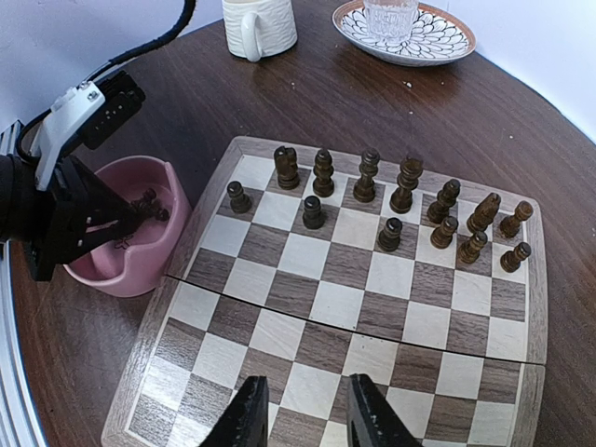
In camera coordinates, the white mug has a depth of 14 inches.
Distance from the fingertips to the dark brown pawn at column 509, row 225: 8 inches.
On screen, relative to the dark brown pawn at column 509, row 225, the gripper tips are lower.
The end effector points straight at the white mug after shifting 2 inches to the left and 7 inches up.
